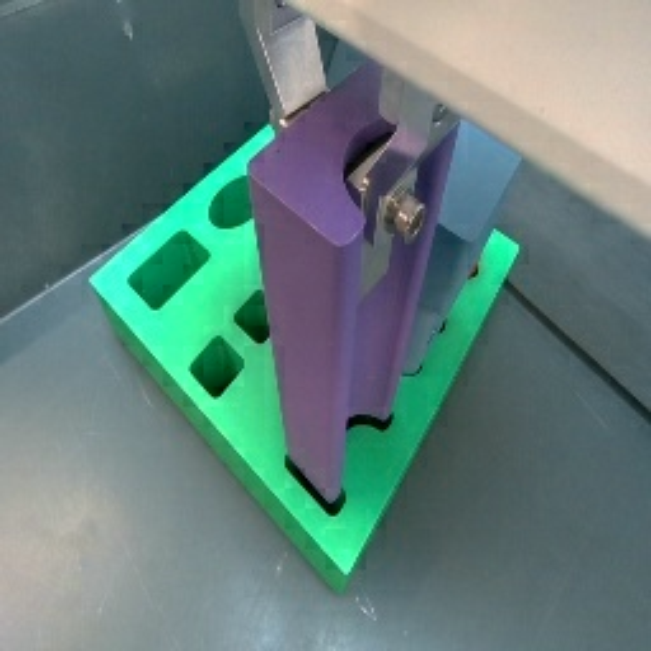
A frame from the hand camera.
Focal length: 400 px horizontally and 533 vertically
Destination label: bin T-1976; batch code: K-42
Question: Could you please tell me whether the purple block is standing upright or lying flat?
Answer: Standing upright

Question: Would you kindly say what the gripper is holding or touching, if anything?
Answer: A purple block

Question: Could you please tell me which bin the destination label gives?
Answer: T-1976

Question: Depth estimate for the purple prism seen at (331, 306), please. No need to be exact.
Answer: Around 126 millimeters.

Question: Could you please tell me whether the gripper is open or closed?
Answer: The gripper appears to be partly open, with its fingers around the top of an object.

